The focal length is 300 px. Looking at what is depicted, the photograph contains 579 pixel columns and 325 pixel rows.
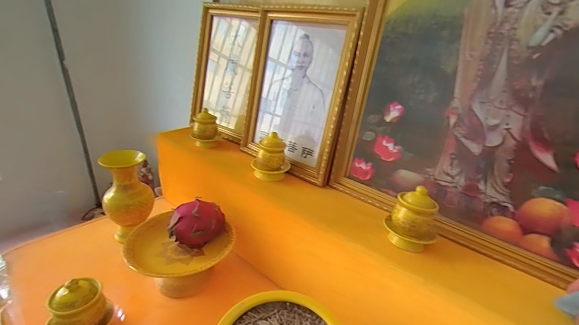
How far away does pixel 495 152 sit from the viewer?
1.474 feet

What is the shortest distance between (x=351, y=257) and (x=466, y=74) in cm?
33.9

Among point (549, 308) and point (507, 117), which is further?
point (507, 117)

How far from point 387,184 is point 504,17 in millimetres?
309

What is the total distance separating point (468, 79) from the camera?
1.502 ft

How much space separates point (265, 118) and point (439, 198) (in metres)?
0.567

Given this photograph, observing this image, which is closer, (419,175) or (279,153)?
(419,175)

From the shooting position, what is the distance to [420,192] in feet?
1.491

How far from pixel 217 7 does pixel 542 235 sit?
2.985 feet

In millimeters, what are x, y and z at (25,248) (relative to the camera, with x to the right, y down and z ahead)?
(-565, 185, 640)

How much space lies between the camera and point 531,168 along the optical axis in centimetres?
42.4

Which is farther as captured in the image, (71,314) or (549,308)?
(71,314)

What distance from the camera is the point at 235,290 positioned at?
602mm

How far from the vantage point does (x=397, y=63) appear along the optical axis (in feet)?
1.692

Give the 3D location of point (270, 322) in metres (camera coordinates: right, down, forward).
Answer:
(-0.027, 0.225, 0.418)

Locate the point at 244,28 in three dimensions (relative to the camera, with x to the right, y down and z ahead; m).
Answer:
(-0.124, -0.371, 0.822)

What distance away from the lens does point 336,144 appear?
1.982 ft

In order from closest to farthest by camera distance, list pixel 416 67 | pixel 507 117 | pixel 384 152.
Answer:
pixel 507 117 < pixel 416 67 < pixel 384 152

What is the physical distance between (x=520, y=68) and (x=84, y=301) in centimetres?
71.9

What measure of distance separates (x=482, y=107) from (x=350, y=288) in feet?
1.174

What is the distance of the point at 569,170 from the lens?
1.311ft

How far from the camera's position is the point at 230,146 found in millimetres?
819

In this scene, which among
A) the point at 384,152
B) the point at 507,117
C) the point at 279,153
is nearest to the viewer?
the point at 507,117
